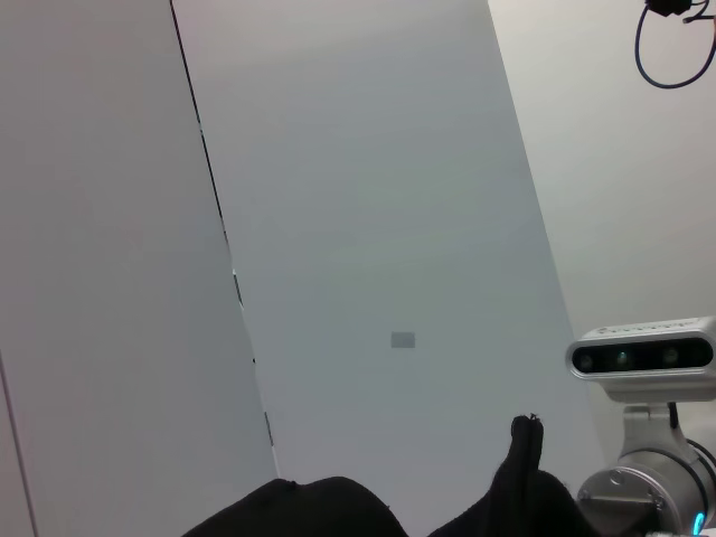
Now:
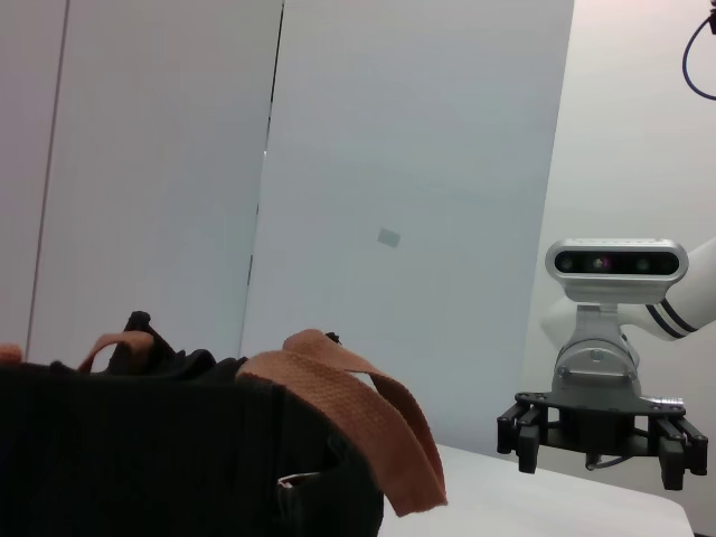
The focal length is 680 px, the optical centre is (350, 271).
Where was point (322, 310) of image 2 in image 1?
[362, 442]
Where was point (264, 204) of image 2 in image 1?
[258, 352]
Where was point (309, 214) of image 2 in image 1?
[309, 345]
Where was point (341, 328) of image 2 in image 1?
[390, 454]
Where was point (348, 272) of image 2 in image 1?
[374, 391]
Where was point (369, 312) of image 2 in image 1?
[413, 426]
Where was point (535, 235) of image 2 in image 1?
[554, 282]
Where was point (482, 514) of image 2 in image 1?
out of view
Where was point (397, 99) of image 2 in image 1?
[356, 195]
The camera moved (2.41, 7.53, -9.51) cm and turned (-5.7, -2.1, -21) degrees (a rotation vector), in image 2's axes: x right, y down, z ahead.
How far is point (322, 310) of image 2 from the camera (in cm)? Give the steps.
Match in image 1: (362, 442)
Lens distortion: small
With the camera's turn undone = (362, 442) rotated by (5.7, 2.1, 21) degrees = (337, 371)
Parallax in y = 371 − 310 = 61 px
Pixels from centre = 371 − 271 = 100 px
Depth = (focal length × move down − pixels from centre × move ahead) / parallax = (680 × 7.53 − 100 × (-9.51)) / 61 = (5120.4 − (-951)) / 61 = 6071.4 / 61 = 99.5 cm
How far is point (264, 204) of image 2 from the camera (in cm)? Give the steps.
Match in image 1: (258, 352)
Lens distortion: small
With the camera's turn undone = (258, 352) rotated by (5.7, 2.1, 21) degrees = (273, 252)
Parallax in y = 252 − 204 = 48 px
Pixels from centre = 252 − 271 = -19 px
Depth = (focal length × move down − pixels from centre × move ahead) / parallax = (680 × 7.53 − (-19) × (-9.51)) / 48 = (5120.4 − 180.69) / 48 = 4939.71 / 48 = 102.9 cm
